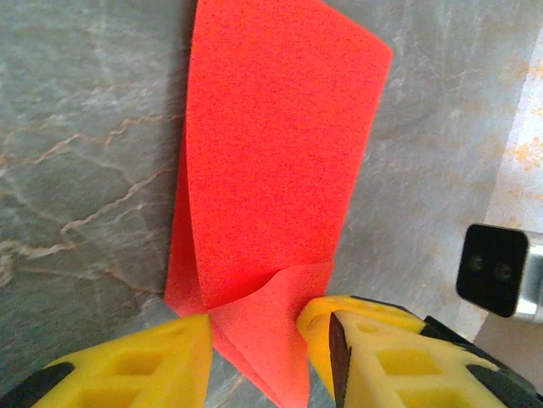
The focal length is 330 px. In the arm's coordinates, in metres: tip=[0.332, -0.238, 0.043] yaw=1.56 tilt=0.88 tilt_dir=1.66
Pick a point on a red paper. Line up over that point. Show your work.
Red paper: pixel (287, 76)
Going straight down, the gripper lands at: (208, 291)
Error right in the picture: about 0.040 m
Error up in the picture: about 0.065 m
Picture right, in the arm's axes = (cos(yaw), sin(yaw)) = (cos(1.56), sin(1.56)) = (0.011, 1.000)
Picture up, in the arm's axes = (-sin(yaw), cos(yaw)) = (-1.000, 0.011)
Move = error right * picture right + error up * picture up = 0.040 * (0.011, 1.000) + 0.065 * (-1.000, 0.011) = (-0.065, 0.041) m
New position = tip + move = (0.332, -0.238) + (-0.065, 0.041) = (0.267, -0.197) m
Distance to move = sqrt((-0.065)^2 + 0.041^2) = 0.077 m
Lined up already (within 0.02 m)? 0.077 >= 0.02, so no
